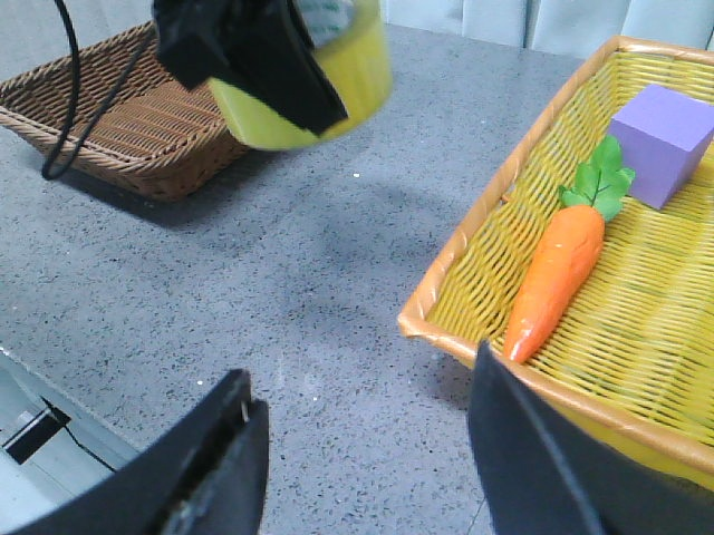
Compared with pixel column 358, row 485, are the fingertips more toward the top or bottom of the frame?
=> Top
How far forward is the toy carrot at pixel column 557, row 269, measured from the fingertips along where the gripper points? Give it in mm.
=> Around 225 millimeters
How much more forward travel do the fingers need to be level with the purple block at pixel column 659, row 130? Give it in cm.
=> Around 30.8 centimeters
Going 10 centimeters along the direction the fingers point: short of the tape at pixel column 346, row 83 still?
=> Yep
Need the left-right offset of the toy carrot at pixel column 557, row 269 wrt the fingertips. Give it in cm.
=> 12.3 centimeters to the right
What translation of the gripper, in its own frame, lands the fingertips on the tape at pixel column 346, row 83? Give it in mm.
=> 9 millimeters to the left / 53 millimeters up / 212 millimeters forward
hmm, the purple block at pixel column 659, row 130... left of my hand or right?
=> Right
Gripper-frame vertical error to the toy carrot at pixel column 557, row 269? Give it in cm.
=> 6.0 centimeters down
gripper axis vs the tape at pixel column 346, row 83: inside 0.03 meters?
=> Nope
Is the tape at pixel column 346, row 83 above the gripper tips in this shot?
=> Yep
